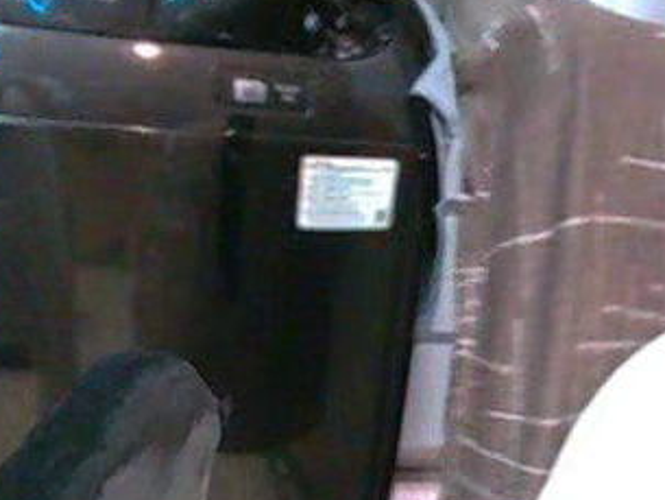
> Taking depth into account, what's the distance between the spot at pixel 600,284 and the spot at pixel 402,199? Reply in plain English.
The spot at pixel 600,284 and the spot at pixel 402,199 are 23.9 centimeters apart.
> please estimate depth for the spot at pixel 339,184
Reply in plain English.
Along the camera's viewing axis, the spot at pixel 339,184 is 47.9 centimeters out.
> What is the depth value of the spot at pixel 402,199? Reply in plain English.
The distance from the camera to the spot at pixel 402,199 is 48.4 centimeters.
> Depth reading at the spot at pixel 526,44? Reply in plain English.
As far as I can tell, the spot at pixel 526,44 is 26.7 centimeters from the camera.
